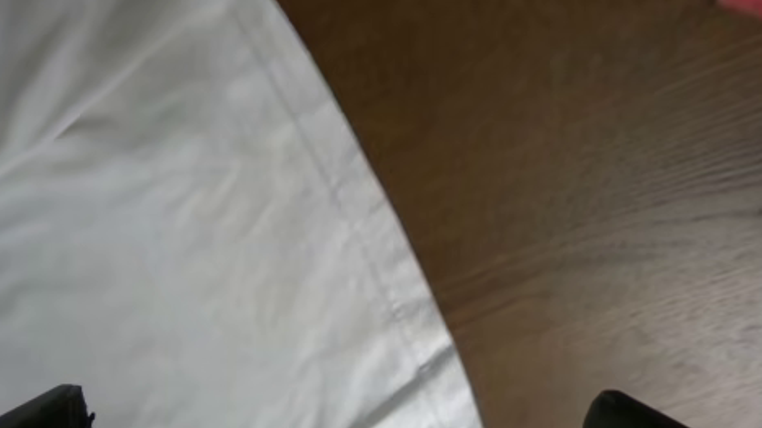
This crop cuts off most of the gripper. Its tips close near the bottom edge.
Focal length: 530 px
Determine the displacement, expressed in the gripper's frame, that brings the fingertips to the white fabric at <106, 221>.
Left 11.2 centimeters; down 3.5 centimeters; forward 16.0 centimeters.
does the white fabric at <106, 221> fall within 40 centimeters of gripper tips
Yes.
